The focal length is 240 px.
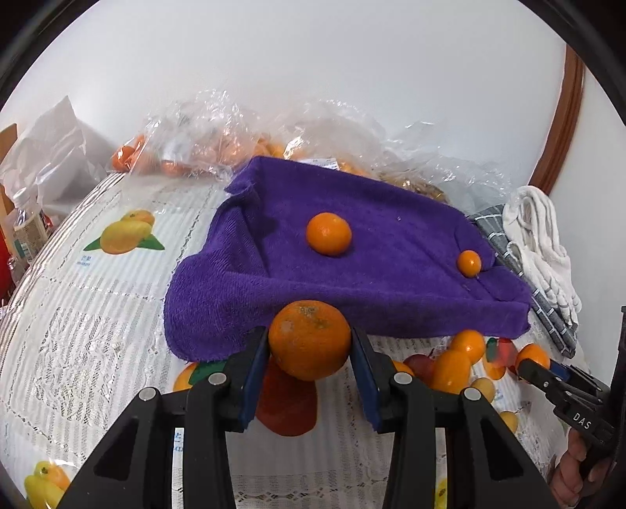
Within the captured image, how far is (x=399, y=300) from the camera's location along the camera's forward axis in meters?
0.15

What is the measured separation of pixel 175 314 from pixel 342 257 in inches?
5.83

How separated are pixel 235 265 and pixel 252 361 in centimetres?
6.9

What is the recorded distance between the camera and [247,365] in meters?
0.08

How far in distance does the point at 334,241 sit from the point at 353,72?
1.079 ft

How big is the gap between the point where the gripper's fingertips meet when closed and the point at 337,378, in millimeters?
37

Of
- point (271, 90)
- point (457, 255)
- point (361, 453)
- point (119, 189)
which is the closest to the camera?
point (361, 453)

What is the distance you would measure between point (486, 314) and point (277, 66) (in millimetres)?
443

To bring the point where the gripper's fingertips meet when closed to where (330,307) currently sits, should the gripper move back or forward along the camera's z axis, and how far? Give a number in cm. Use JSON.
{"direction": "back", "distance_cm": 1.9}

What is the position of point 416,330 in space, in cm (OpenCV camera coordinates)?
(8.2, 4.5, 16.7)

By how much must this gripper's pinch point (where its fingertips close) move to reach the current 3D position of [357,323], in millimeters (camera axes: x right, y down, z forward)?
(32, 0, 25)

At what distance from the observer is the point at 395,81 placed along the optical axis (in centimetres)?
30.5

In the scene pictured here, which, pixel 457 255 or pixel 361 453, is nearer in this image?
pixel 361 453

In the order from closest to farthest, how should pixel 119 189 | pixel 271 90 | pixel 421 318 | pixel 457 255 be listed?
pixel 421 318
pixel 119 189
pixel 457 255
pixel 271 90

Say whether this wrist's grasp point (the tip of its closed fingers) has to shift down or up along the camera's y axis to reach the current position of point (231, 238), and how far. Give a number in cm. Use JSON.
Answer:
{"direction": "up", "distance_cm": 5.6}

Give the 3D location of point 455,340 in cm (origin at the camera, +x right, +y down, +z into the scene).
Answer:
(11.5, 5.4, 16.0)

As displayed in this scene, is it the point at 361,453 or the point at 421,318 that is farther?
the point at 421,318

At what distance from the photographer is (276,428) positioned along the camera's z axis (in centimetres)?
10.8

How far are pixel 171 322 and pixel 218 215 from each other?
0.09 metres

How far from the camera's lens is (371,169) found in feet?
1.13

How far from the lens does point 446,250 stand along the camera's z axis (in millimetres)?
286

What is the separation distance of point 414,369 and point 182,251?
194 mm

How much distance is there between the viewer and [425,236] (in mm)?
297

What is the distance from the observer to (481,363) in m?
0.17

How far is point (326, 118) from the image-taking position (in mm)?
308

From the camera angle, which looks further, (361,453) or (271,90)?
(271,90)

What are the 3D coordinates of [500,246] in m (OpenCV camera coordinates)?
(0.323, -0.044, 0.311)
